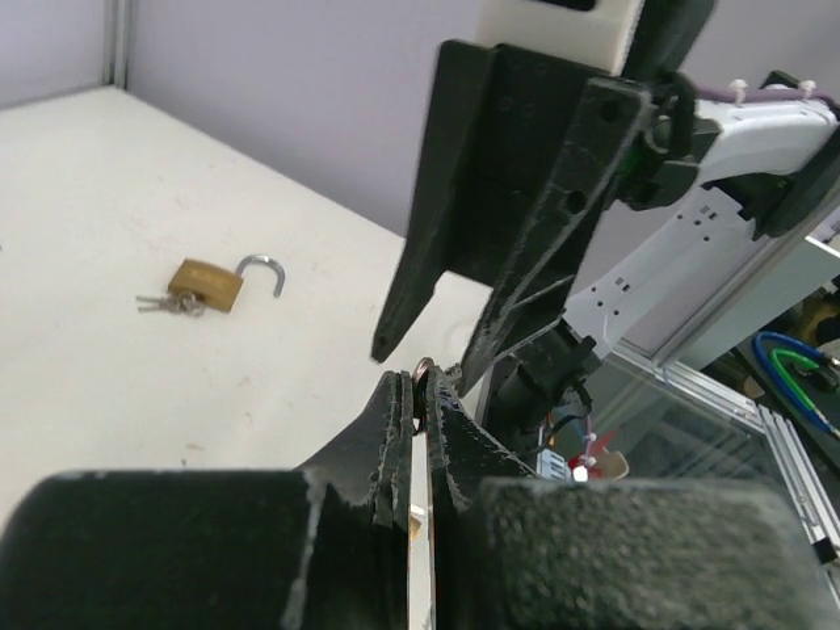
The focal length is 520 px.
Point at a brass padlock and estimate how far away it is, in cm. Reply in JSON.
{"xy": [211, 282], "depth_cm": 55.3}
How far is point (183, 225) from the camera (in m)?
0.632
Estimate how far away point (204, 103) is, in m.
0.832
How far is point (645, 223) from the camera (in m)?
0.775
